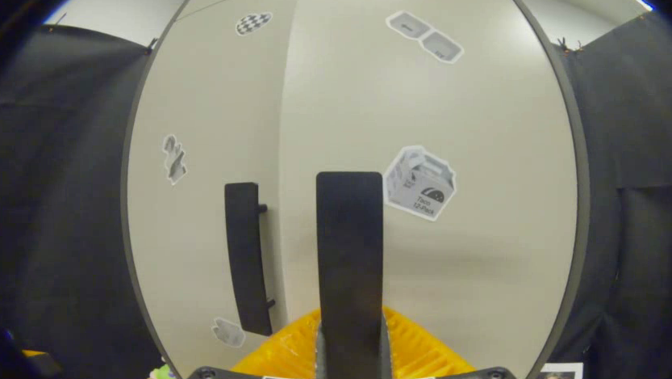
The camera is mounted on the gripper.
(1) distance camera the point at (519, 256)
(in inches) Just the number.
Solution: 5.6
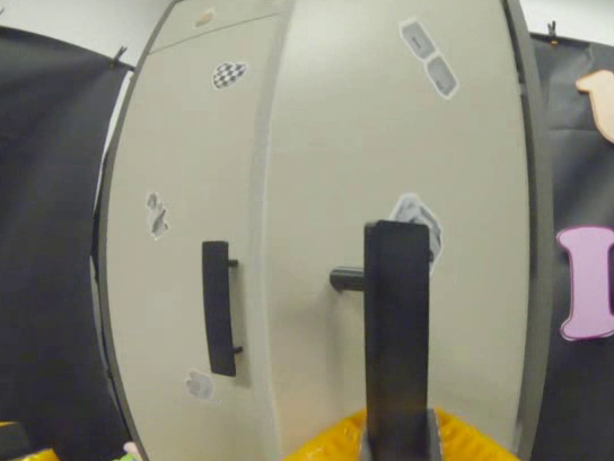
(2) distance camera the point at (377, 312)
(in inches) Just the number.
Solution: 4.2
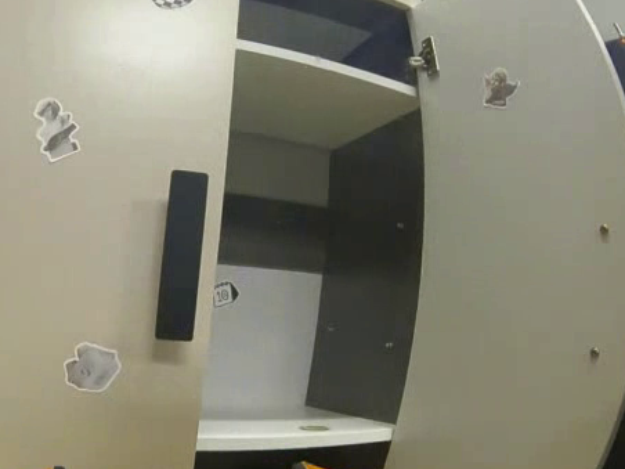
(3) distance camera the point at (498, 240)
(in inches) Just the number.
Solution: 14.9
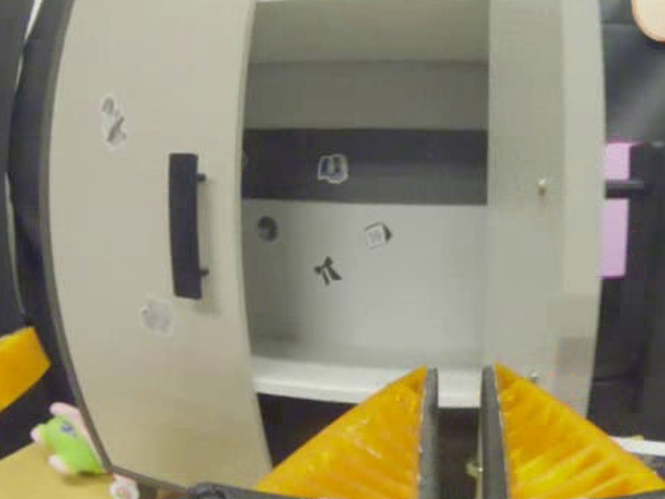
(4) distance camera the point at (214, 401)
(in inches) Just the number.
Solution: 11.5
